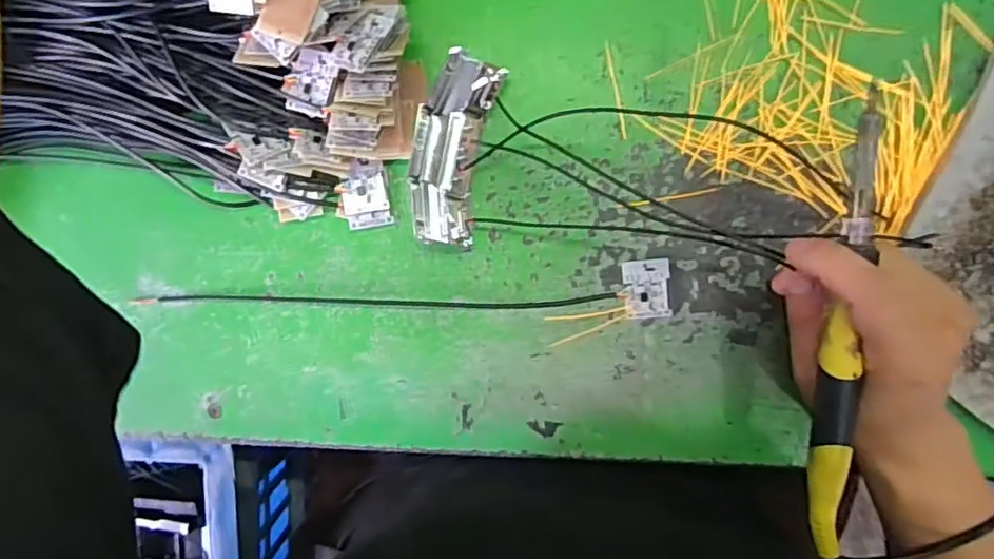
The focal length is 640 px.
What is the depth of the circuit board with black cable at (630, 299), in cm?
37.2
